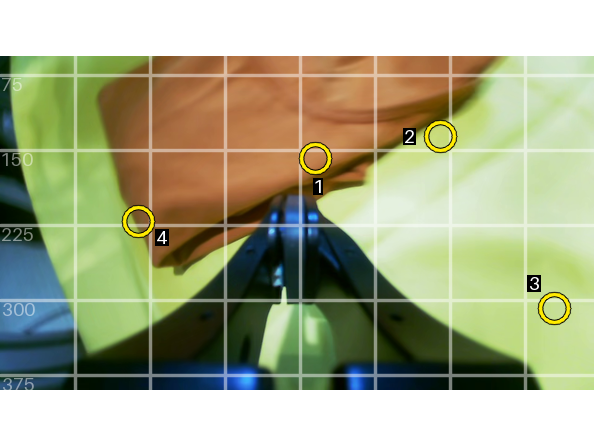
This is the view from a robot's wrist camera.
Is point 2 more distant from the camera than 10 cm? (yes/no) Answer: yes
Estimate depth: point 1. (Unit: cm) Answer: 18.5 cm
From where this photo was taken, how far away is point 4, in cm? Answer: 17.8 cm
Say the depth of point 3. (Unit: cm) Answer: 15.5 cm
